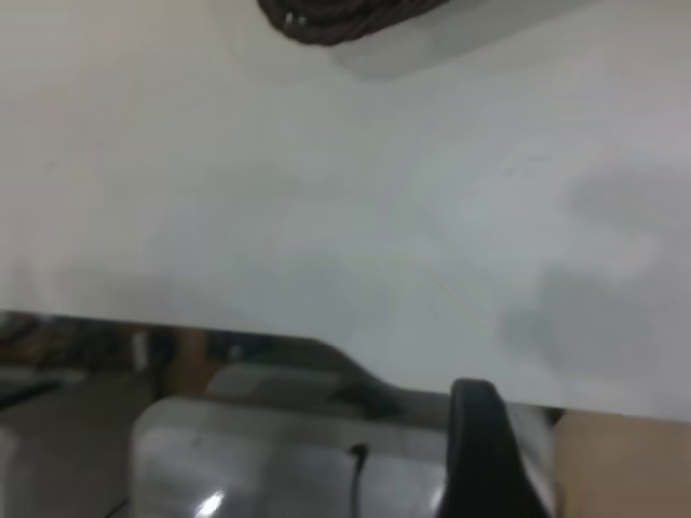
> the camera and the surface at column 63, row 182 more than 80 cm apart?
No
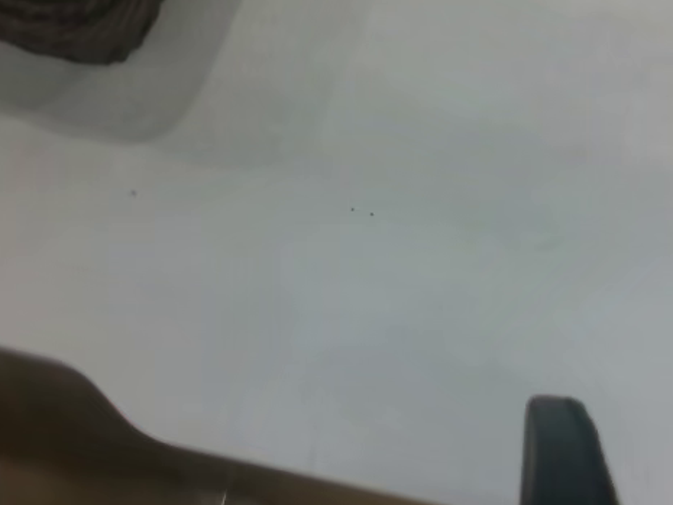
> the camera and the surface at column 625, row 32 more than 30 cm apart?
Yes
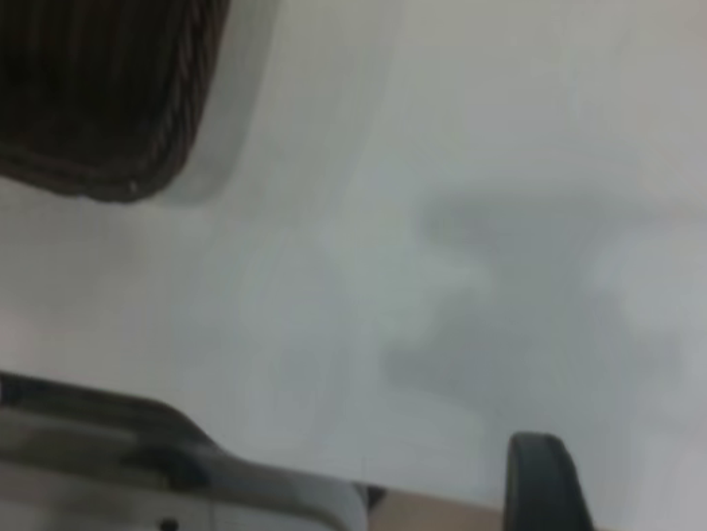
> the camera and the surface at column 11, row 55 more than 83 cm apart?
No
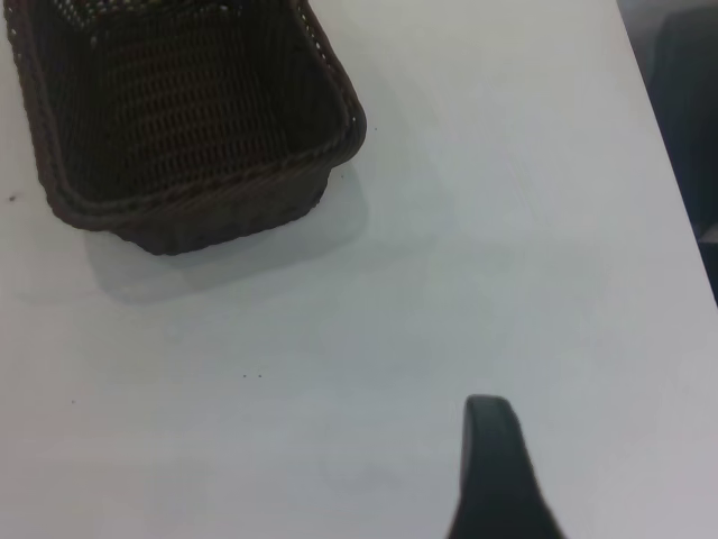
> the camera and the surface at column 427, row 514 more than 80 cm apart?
No
